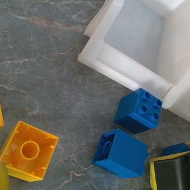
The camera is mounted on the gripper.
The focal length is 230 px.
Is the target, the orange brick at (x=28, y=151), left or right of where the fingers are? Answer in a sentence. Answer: From the hand's current position, the orange brick at (x=28, y=151) is to the left.
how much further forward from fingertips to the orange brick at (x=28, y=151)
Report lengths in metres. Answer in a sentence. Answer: Ignoring sideways offset, the orange brick at (x=28, y=151) is ahead of the fingertips along the tool axis by 0.059 meters.
